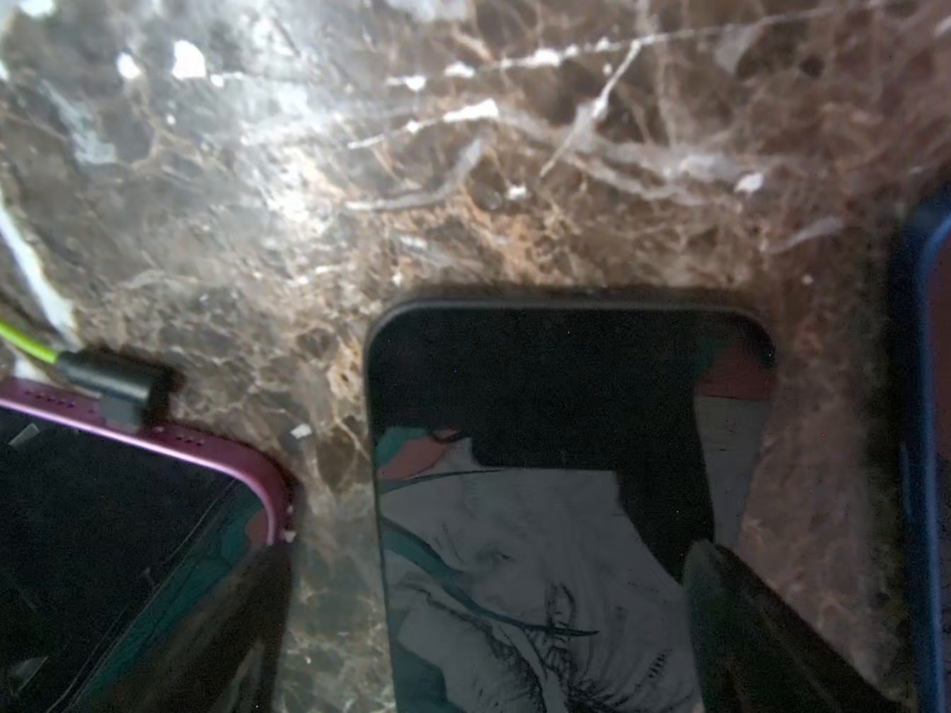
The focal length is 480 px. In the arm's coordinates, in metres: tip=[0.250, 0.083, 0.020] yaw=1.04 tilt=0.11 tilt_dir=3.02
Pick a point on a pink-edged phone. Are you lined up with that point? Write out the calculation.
Pink-edged phone: at (130, 534)
Going straight down, the gripper lands at: (485, 545)
Error right in the image: about -0.080 m
Error up in the image: about -0.003 m
Image right, in the arm's axes = (cos(yaw), sin(yaw)) = (cos(1.04), sin(1.04)) = (0.506, 0.862)
Image up, in the arm's axes = (-sin(yaw), cos(yaw)) = (-0.862, 0.506)
Move = error right * image right + error up * image up = -0.080 * (0.506, 0.862) + (-0.003) * (-0.862, 0.506) = (-0.038, -0.070) m
Target = tip + move = (0.250, 0.083) + (-0.038, -0.070) = (0.212, 0.013) m
Length of the move = sqrt((-0.038)^2 + (-0.070)^2) = 0.080 m
Lined up (within 0.02 m)? 0.080 >= 0.02, so no
